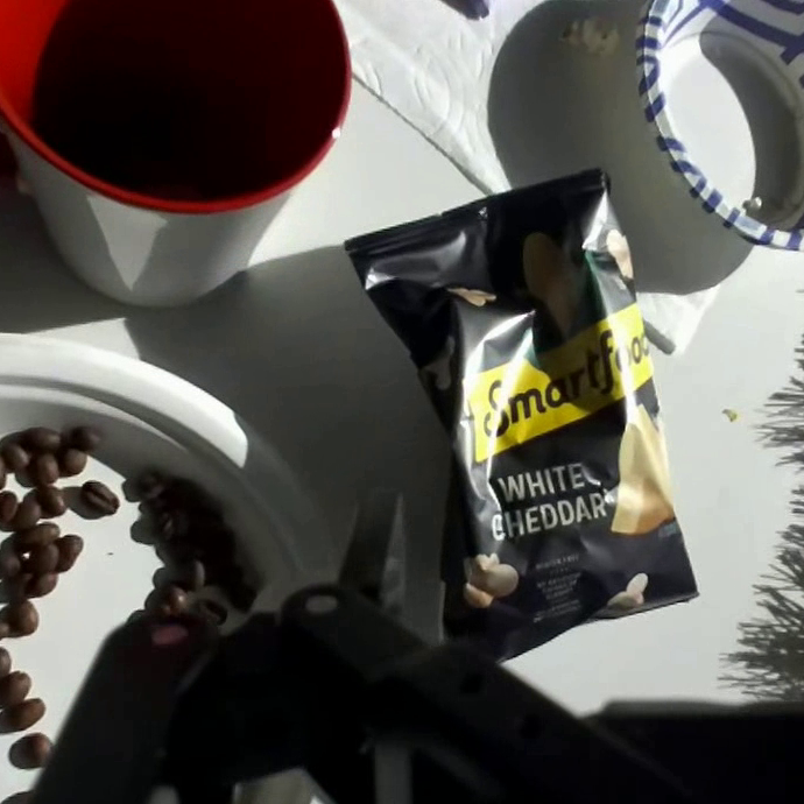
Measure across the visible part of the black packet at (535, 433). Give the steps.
Actual span ≈ 15.3 cm
Edges: (475, 202), (585, 622)
Span in the image = √((585 − 475)² + (622 − 202)²) = 434 px
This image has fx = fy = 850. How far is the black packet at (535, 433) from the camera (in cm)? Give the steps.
Depth = focal length × actual span ÷ span in the image = 850 × 15.3 ÷ 434 = 30.0 cm
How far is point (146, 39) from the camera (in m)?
0.248
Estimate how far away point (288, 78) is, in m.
0.242
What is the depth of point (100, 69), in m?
0.251
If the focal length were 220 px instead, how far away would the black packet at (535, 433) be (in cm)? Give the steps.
Depth = focal length × actual span ÷ span in the image = 220 × 15.3 ÷ 434 = 7.8 cm
